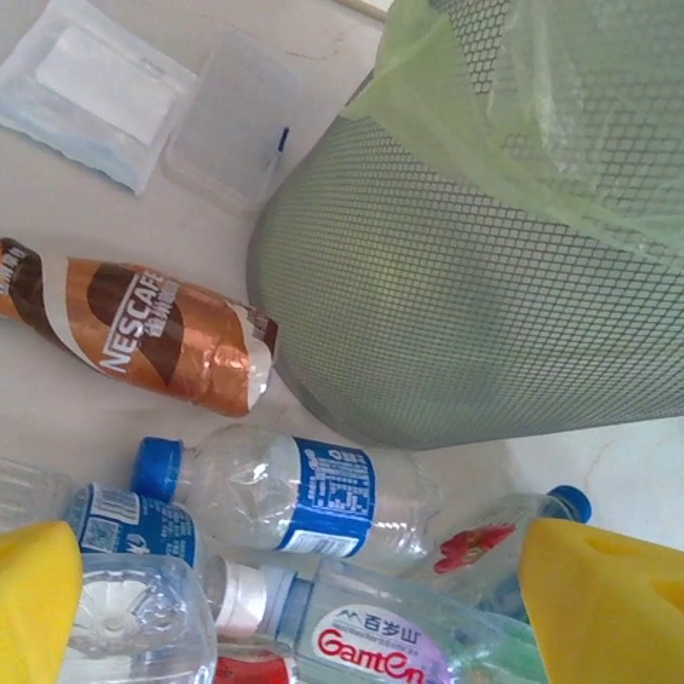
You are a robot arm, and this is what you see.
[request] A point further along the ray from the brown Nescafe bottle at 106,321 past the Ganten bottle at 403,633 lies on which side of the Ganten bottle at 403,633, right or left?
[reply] right
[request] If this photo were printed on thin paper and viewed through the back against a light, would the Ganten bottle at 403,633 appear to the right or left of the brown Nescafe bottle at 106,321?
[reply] left
